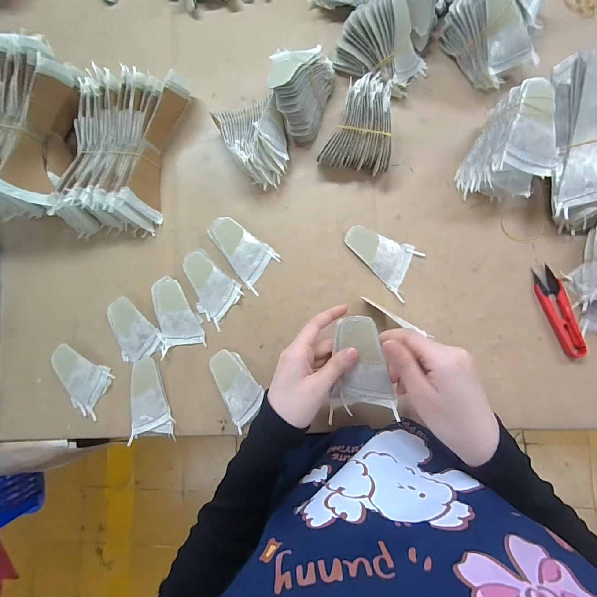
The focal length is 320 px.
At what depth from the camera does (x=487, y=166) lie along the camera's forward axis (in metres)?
0.379

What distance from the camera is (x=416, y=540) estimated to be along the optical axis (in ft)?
0.719

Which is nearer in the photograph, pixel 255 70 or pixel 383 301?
pixel 383 301

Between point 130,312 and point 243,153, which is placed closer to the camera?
point 243,153

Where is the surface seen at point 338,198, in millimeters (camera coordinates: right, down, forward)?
(56, -138, 442)

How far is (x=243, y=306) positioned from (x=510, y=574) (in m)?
0.360

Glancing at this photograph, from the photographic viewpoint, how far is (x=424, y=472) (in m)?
0.292

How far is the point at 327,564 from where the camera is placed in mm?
206

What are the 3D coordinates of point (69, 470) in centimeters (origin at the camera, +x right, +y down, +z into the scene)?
(-81.3, 61.1, 113.3)

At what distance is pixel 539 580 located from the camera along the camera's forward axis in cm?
19.1

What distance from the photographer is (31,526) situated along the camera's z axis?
113.9cm

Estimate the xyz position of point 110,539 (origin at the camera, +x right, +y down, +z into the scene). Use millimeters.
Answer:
(-663, 850, 1127)

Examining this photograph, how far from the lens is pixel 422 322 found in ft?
1.359

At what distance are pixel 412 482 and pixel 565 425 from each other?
246 millimetres

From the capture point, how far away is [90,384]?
17.64 inches

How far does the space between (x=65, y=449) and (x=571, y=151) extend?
78.5 centimetres

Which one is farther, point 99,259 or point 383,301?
point 99,259

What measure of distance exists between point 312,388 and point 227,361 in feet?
0.563

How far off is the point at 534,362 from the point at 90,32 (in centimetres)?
81.2

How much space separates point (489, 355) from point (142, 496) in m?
1.268

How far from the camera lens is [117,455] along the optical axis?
1114 mm
